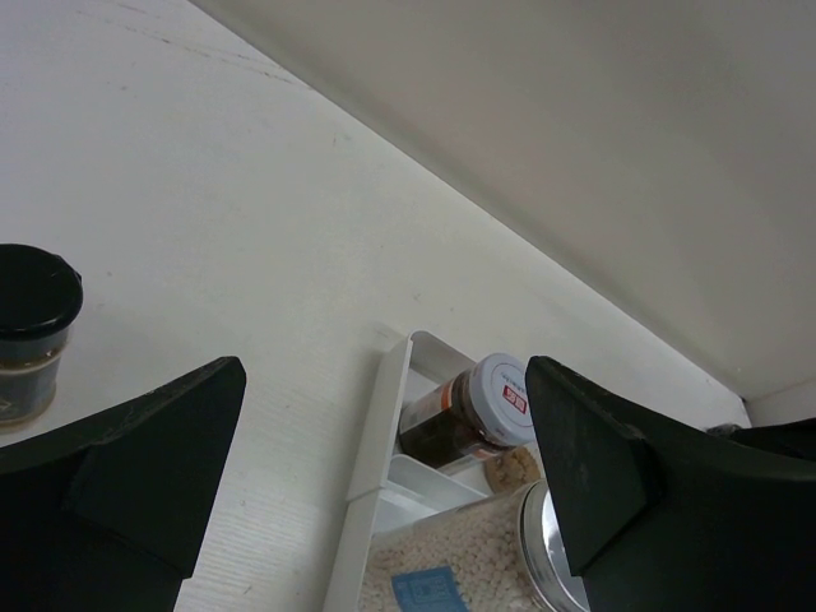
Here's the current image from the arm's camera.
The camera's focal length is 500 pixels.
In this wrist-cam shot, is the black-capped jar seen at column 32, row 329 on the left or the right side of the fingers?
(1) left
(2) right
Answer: 1
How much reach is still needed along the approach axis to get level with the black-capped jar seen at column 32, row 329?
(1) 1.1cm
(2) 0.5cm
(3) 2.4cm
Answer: 3
